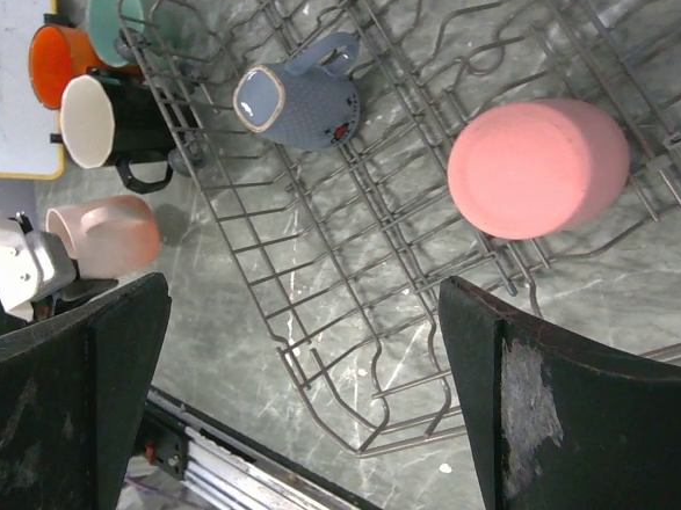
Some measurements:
1. In a mirror-image copy of this photo, is the handle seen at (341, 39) to the left or right of the pink mug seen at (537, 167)?
a: left
b: right
b
2. Viewed from the camera, which direction does the handle move if it trades places with the pink mug: right or left?
a: right
b: left
a
3. If you set aside whichever of the handle and the pink mug is farther from the camera, is the handle what remains?
a: yes
b: no
b
4. Rebuilding this photo as paper cutout layers, should the handle be placed behind the pink mug?
a: no
b: yes
b
5. With pixel rows counted downward from the top edge, which has the smaller row number, the pink mug or the handle?
a: the handle
b: the pink mug
a
